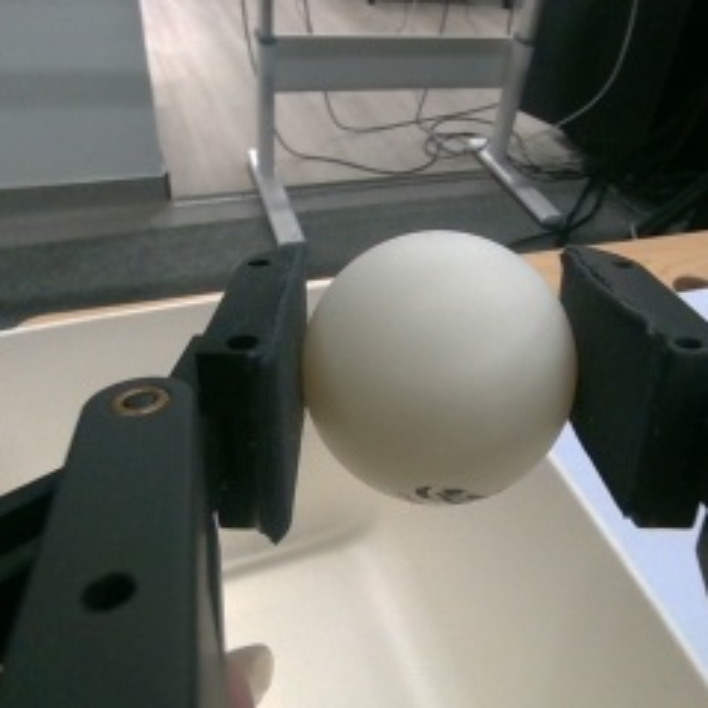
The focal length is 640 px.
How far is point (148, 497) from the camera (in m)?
0.062
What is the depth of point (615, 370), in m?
0.094
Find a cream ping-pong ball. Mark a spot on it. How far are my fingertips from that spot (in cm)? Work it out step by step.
Where the fingertips would meet: at (420, 326), depth ≈ 10.8 cm
Cream ping-pong ball: at (438, 361), depth ≈ 9.9 cm
Ahead = object depth − fingertip depth = 9.9 − 10.8 = -0.9 cm
Right of the fingertips ≈ 0.2 cm
Down from the fingertips ≈ 0.6 cm
Distance = √(ahead² + right² + down²) = √((-0.9)² + 0.2² + 0.6²) = 1.1 cm
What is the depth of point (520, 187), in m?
2.076
